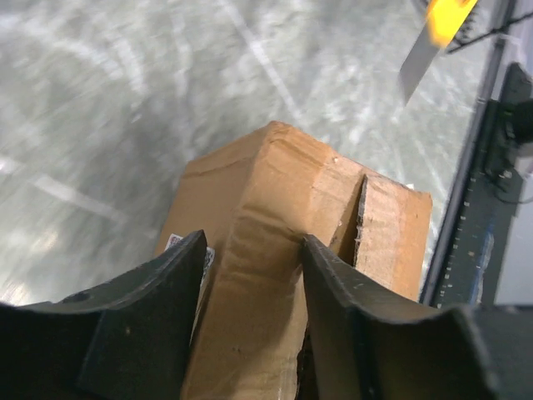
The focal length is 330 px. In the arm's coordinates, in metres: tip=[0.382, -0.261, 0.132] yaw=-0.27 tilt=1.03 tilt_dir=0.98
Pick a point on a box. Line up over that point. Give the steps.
Box: at (275, 187)
Where the gripper would land: (252, 240)
Offset right in the picture ≈ 0.001 m
Offset up in the picture ≈ 0.023 m
Picture right, in the arm's axes = (cos(yaw), sin(yaw)) = (cos(-0.27), sin(-0.27)) = (0.964, -0.267)
Picture up, in the arm's axes = (-sin(yaw), cos(yaw)) = (0.267, 0.964)
Move = offset right * picture right + offset up * picture up = 0.001 * (0.964, -0.267) + 0.023 * (0.267, 0.964) = (0.007, 0.022) m
Target = tip + move = (0.382, -0.261) + (0.007, 0.022) = (0.389, -0.239) m
Distance to move = sqrt(0.007^2 + 0.022^2) = 0.023 m
Lined up before the move (within 0.02 m)? 0.023 >= 0.02, so no
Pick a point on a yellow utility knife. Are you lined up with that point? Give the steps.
Yellow utility knife: at (446, 16)
Where the gripper would land: (252, 240)
Offset right in the picture ≈ 0.074 m
Offset up in the picture ≈ 0.104 m
Picture right, in the arm's axes = (cos(yaw), sin(yaw)) = (cos(-0.27), sin(-0.27)) = (0.964, -0.267)
Picture up, in the arm's axes = (-sin(yaw), cos(yaw)) = (0.267, 0.964)
Move = offset right * picture right + offset up * picture up = 0.074 * (0.964, -0.267) + 0.104 * (0.267, 0.964) = (0.099, 0.080) m
Target = tip + move = (0.382, -0.261) + (0.099, 0.080) = (0.481, -0.181) m
Distance to move = sqrt(0.099^2 + 0.080^2) = 0.127 m
Lined up (within 0.02 m)? 0.127 >= 0.02, so no
